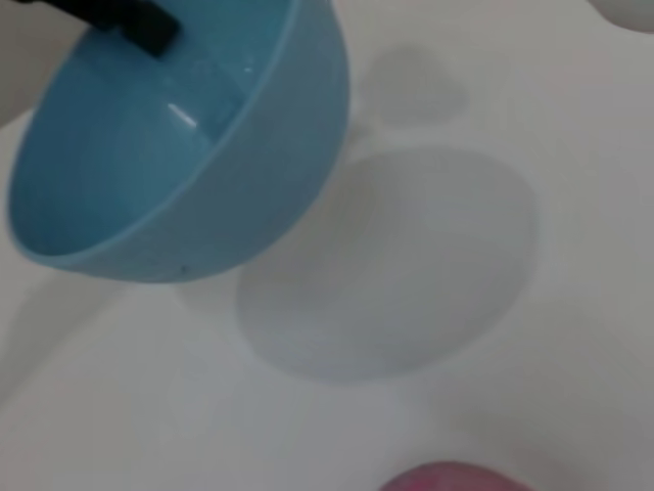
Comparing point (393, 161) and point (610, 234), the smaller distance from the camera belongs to point (610, 234).
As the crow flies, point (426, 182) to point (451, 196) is 2.0 cm.
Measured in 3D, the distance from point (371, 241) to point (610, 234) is 11.5 cm.
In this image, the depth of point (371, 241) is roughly 32.7 cm.
